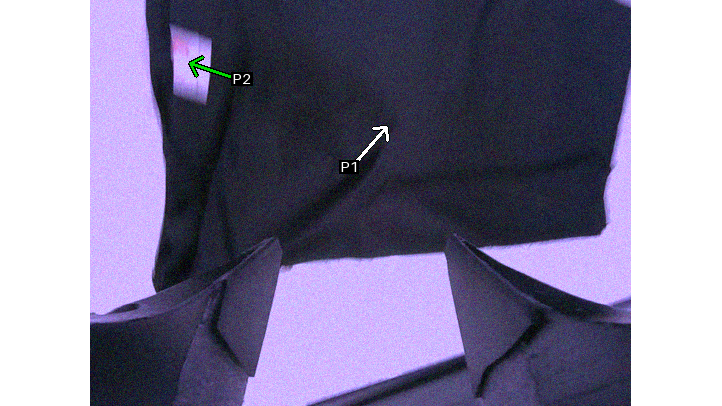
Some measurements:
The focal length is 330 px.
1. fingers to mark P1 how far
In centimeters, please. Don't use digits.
nineteen centimetres
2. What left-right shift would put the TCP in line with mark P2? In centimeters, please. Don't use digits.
twelve centimetres left
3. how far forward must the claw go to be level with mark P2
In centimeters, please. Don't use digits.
fifteen centimetres
